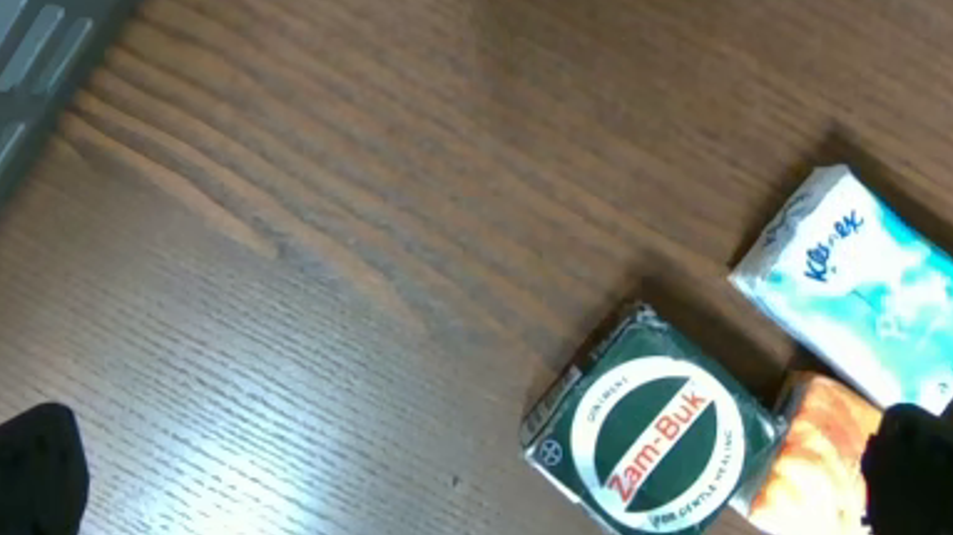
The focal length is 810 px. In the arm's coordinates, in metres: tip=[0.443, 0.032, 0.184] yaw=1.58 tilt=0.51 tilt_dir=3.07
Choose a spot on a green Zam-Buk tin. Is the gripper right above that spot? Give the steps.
Green Zam-Buk tin: at (648, 436)
Spot straight below the gripper: (441, 291)
Gap right in the image ≈ 0.067 m
Gap up in the image ≈ -0.045 m
Image right, in the arm's axes = (cos(yaw), sin(yaw)) = (cos(1.58), sin(1.58)) = (-0.009, 1.000)
Image up, in the arm's axes = (-sin(yaw), cos(yaw)) = (-1.000, -0.009)
Move = gap right × image right + gap up × image up = 0.067 × (-0.009, 1.000) + (-0.045) × (-1.000, -0.009) = (0.044, 0.067) m
Goal = tip + move = (0.443, 0.032) + (0.044, 0.067) = (0.487, 0.099) m
Length of the move = √(0.044² + 0.067²) = 0.080 m
Lined up (within 0.02 m)? 0.080 ≥ 0.02, so no
